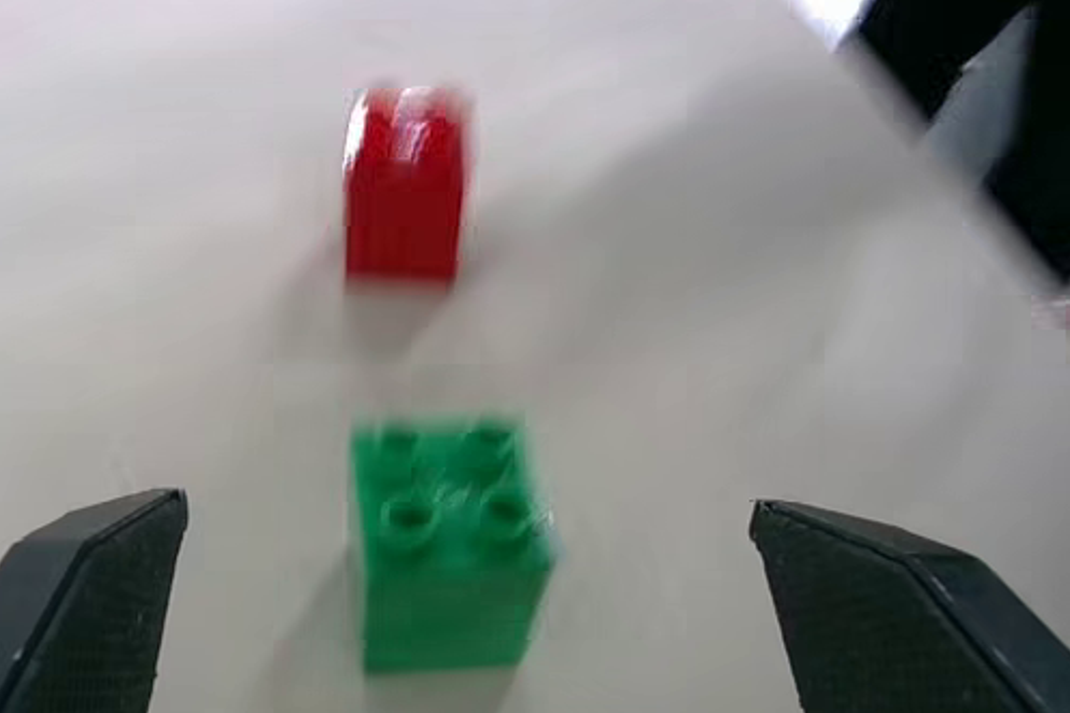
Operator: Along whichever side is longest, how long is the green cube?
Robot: ~5.2 centimetres
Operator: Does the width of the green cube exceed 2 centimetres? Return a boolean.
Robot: True
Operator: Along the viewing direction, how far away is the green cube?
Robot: ~16.0 centimetres
